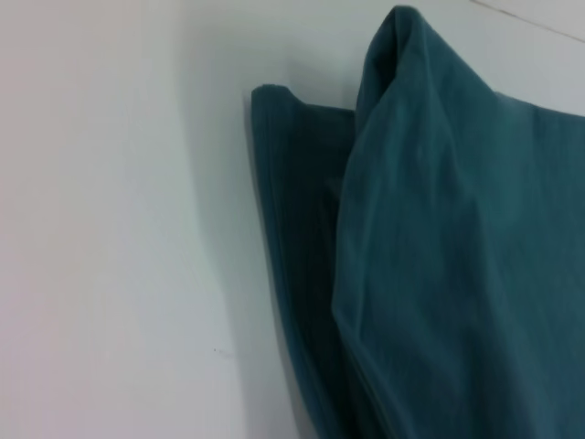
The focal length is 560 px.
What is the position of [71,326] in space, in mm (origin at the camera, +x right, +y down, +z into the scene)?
(-69, 33, 179)

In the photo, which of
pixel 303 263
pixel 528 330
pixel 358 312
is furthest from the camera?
pixel 528 330

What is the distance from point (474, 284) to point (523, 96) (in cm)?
18.8

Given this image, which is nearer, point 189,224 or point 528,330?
point 189,224

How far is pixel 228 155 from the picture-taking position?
0.235 m

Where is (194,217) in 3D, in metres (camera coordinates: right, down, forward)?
(-0.036, -0.002, 0.215)

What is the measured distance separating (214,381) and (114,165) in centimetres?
8.8

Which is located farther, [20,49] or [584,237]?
[584,237]

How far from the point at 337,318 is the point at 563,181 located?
0.218 metres

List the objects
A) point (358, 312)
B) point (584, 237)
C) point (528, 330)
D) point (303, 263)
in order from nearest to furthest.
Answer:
point (358, 312), point (303, 263), point (528, 330), point (584, 237)

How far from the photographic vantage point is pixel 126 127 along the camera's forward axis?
0.716 ft

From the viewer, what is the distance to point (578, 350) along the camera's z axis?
275 millimetres

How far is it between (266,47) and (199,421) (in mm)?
175

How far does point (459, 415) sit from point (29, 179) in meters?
0.174

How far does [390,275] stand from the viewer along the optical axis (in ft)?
0.673

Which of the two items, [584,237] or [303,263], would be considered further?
[584,237]

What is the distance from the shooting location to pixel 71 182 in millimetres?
199

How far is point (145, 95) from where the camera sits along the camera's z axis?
0.228 m

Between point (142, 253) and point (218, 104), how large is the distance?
0.080 meters

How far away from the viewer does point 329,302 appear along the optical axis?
0.718ft

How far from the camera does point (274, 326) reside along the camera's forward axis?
0.212 m

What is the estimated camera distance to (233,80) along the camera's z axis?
253 millimetres

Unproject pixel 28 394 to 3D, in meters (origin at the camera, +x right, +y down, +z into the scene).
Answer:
(-0.076, 0.051, 0.166)
